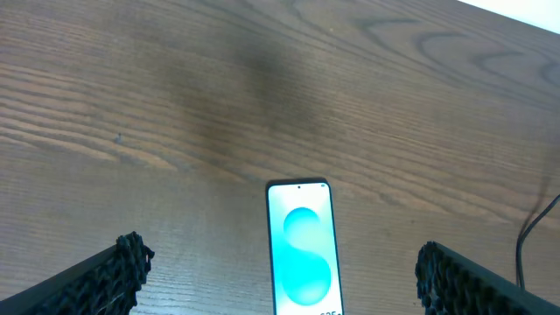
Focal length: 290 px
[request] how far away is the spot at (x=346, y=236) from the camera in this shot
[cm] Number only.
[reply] 33.3
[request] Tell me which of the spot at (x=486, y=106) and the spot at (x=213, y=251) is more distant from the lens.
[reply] spot at (x=486, y=106)
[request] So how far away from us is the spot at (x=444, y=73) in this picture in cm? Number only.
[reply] 42.3
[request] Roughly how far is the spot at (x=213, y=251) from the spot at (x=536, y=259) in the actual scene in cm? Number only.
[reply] 43.5
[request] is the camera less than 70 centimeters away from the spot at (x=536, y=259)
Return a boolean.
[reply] true
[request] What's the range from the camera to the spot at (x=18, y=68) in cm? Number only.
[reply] 29.0
